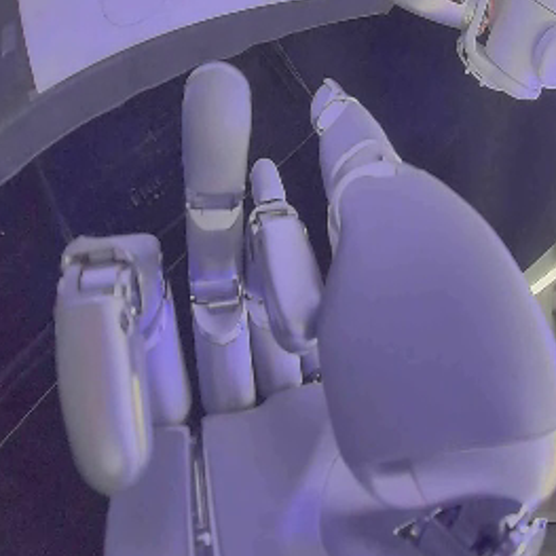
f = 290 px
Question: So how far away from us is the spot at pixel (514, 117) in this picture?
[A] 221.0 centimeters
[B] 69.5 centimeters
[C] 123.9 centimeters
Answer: [B] 69.5 centimeters

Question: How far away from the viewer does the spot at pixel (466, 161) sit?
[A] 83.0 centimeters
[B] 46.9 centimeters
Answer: [A] 83.0 centimeters

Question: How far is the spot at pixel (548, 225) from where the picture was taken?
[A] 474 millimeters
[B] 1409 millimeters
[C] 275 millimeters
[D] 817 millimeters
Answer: [D] 817 millimeters

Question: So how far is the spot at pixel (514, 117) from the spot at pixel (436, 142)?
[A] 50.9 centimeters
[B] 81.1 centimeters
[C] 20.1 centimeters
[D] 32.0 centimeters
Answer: [D] 32.0 centimeters

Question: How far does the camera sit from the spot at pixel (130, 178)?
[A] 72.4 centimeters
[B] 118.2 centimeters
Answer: [A] 72.4 centimeters

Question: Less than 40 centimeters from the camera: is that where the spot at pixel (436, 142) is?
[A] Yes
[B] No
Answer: [B] No

